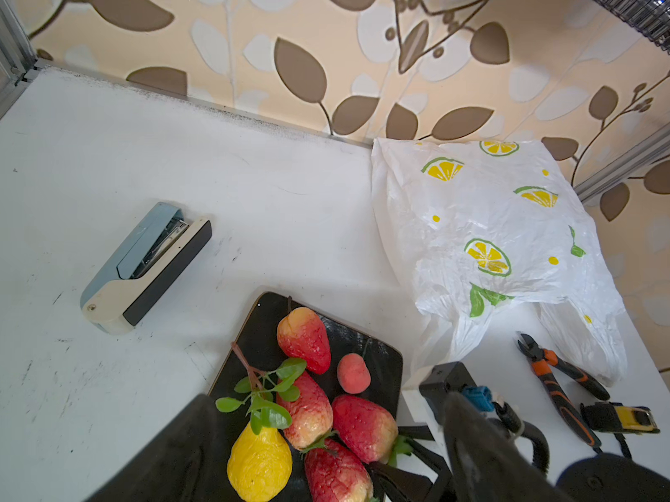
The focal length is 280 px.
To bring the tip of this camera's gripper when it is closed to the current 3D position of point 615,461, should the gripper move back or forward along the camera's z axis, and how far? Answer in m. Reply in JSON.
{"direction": "forward", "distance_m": 0.047}

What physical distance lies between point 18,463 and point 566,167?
1.007 meters

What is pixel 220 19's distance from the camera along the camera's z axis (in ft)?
1.358

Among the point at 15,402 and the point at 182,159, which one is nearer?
the point at 15,402

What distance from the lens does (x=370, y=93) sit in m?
0.517

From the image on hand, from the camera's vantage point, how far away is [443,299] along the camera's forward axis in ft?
0.985

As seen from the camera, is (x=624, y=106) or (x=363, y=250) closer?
(x=363, y=250)

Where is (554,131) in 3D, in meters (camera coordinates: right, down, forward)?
(0.463, -0.237, 0.598)

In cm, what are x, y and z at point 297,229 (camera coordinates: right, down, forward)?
(-5.8, -3.1, 42.8)

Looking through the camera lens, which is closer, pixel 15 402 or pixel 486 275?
pixel 15 402

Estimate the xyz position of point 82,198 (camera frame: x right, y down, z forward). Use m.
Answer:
(-0.319, -0.062, 0.349)

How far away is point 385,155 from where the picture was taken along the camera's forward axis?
517 millimetres

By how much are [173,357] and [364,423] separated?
0.698 ft

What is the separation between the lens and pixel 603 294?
0.434 meters

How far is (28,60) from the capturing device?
0.436m

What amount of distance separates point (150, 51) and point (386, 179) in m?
0.432

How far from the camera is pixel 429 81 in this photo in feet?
1.655

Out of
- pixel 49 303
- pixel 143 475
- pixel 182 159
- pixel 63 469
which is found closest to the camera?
pixel 143 475

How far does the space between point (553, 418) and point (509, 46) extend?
54.7 centimetres

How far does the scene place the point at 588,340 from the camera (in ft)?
1.404

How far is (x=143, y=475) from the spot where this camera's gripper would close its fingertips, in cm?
5.2

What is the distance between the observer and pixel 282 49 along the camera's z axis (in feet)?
1.477

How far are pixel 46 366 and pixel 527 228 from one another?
0.591m

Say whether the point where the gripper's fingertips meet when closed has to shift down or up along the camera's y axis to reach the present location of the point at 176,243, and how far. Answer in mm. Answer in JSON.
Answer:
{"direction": "up", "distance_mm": 59}

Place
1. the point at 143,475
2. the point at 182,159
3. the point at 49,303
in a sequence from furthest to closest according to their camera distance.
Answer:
the point at 182,159 > the point at 49,303 > the point at 143,475

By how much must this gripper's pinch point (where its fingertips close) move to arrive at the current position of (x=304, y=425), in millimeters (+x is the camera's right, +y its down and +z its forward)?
(-27, 104, 171)

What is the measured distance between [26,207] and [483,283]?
550 millimetres
